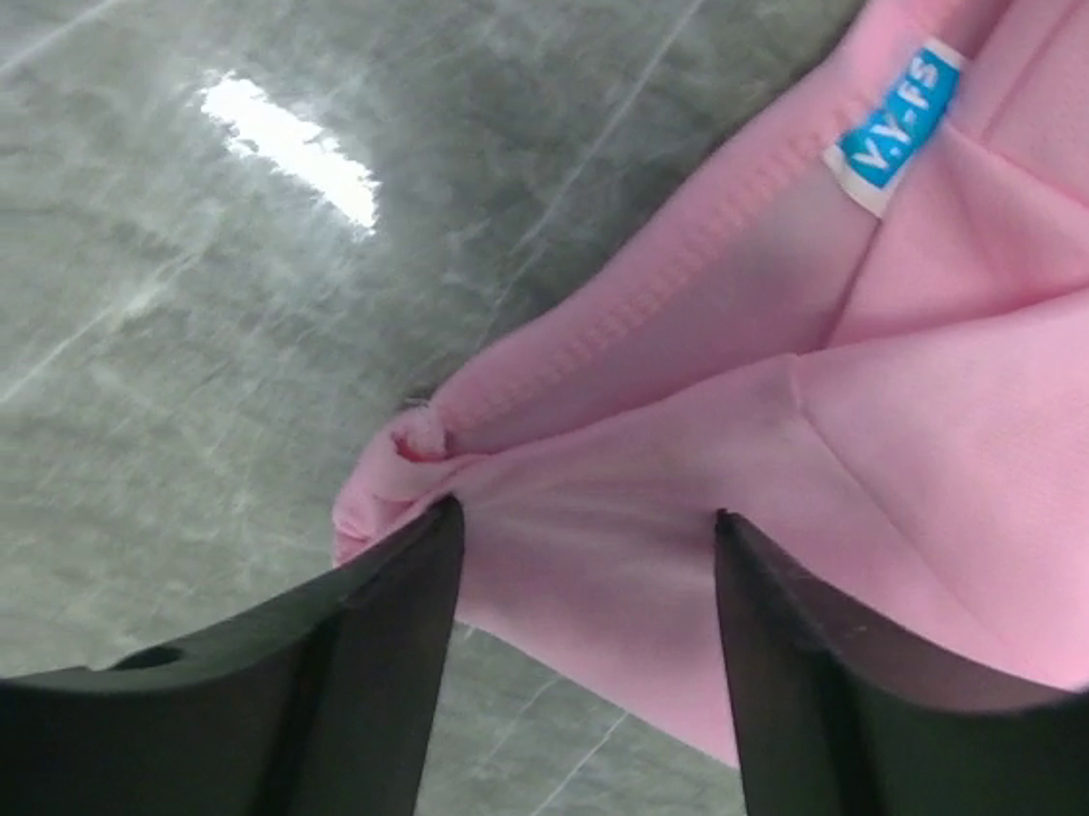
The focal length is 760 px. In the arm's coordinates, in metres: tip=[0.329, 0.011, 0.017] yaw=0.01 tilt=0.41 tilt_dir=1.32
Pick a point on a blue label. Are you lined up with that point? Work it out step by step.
Blue label: pixel (896, 124)
Where the gripper would land: (586, 526)
Gap right in the picture ~ 0.051 m
Gap up in the picture ~ 0.073 m
Picture right, in the arm's axes = (cos(yaw), sin(yaw)) = (cos(0.01), sin(0.01)) = (1.000, 0.010)
Picture up, in the arm's axes = (-sin(yaw), cos(yaw)) = (-0.010, 1.000)
Move = gap right * picture right + gap up * picture up = 0.051 * (1.000, 0.010) + 0.073 * (-0.010, 1.000) = (0.050, 0.074) m
New position = tip + move = (0.329, 0.011) + (0.050, 0.074) = (0.379, 0.085) m
Length of the move = sqrt(0.050**2 + 0.074**2) = 0.089 m
Lined up (within 0.02 m)? 0.089 >= 0.02, so no
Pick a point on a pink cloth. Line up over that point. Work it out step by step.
Pink cloth: pixel (970, 352)
Where the gripper would land: (586, 526)
Gap right in the picture ~ 0.068 m
Gap up in the picture ~ 0.036 m
Picture right, in the arm's axes = (cos(yaw), sin(yaw)) = (cos(0.01), sin(0.01)) = (1.000, 0.010)
Picture up, in the arm's axes = (-sin(yaw), cos(yaw)) = (-0.010, 1.000)
Move = gap right * picture right + gap up * picture up = 0.068 * (1.000, 0.010) + 0.036 * (-0.010, 1.000) = (0.068, 0.037) m
New position = tip + move = (0.329, 0.011) + (0.068, 0.037) = (0.397, 0.048) m
Length of the move = sqrt(0.068**2 + 0.037**2) = 0.077 m
Already lined up (within 0.02 m)? 0.077 >= 0.02, so no
